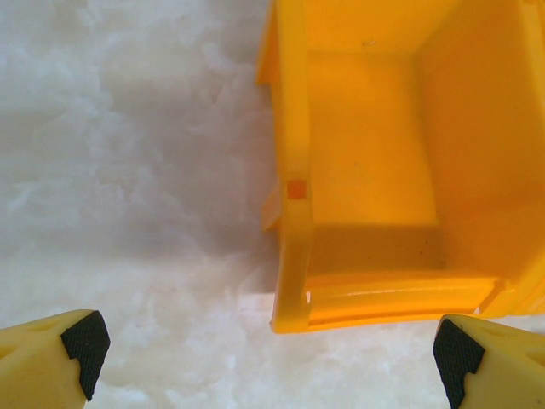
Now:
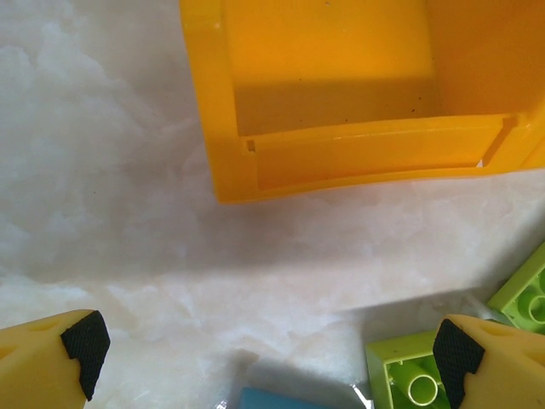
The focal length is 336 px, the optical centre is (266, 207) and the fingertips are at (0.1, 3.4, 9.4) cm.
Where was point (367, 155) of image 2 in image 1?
[393, 303]
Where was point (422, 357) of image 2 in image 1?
out of view
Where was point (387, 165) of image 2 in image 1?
[407, 309]
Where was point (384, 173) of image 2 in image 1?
[404, 315]
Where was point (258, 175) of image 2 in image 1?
[310, 317]
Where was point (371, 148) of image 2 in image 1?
[396, 299]
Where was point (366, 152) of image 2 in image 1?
[392, 301]
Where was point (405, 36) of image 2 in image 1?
[416, 192]
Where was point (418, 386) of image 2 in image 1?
out of view
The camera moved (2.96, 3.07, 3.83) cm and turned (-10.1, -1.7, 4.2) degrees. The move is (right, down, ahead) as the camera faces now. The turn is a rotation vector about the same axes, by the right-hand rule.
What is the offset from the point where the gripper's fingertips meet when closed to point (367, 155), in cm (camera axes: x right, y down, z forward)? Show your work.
Match in image 1: (393, 303)
Lens distortion: small
With the camera's turn undone = (393, 303) rotated by (10.1, 1.7, -4.2) degrees = (405, 233)
Parallax in y = 233 - 155 = 78 px
Pixels from centre = 233 - 207 = 26 px
Depth = (focal length · move down - pixels from centre · move ahead) / parallax = (336 · 3.07 - 26 · 3.83) / 78 = (1031.52 - 99.58) / 78 = 931.94 / 78 = 11.9 cm
Right of the camera = (x - centre x) · depth / focal length = (367 - 266) · 11.9 / 336 = 3.6 cm
Down from the camera = (y - centre y) · depth / focal length = (155 - 207) · 11.9 / 336 = -1.8 cm
Offset = (right, down, depth) - fingertips = (3.6, -1.8, 11.9) - (0.1, 3.4, 9.4) = (3.5, -5.2, 2.5) cm
If I closed now, would that point be between the fingertips? no
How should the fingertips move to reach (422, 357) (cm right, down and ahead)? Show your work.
Match in image 1: out of view, so can't triangulate
Estimated depth ≈ 14.5 cm
Right of the camera = (x - centre x) · depth / focal length = (422 - 266) · 14.5 / 336 = 6.7 cm
Down from the camera = (y - centre y) · depth / focal length = (357 - 207) · 14.5 / 336 = 6.5 cm
Offset = (right, down, depth) - fingertips = (6.7, 6.5, 14.5) - (0.1, 3.4, 9.4) = (6.6, 3.1, 5.1) cm
If I closed now, would that point be between the fingertips? no
